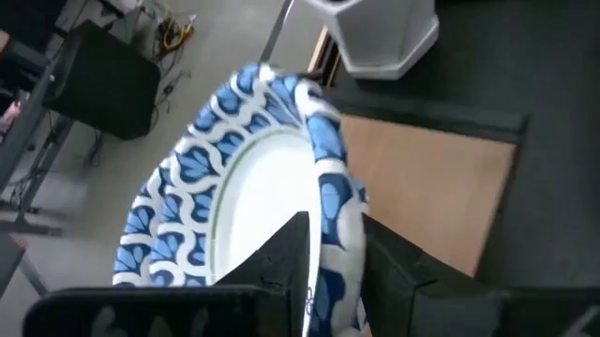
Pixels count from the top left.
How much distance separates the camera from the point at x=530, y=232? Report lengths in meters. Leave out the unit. 0.27
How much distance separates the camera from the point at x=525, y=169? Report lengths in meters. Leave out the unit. 0.29
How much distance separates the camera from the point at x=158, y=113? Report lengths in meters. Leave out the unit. 2.23
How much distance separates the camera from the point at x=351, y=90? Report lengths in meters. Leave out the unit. 0.42
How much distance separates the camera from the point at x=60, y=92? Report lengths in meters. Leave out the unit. 1.76
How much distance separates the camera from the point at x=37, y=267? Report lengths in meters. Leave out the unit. 2.35
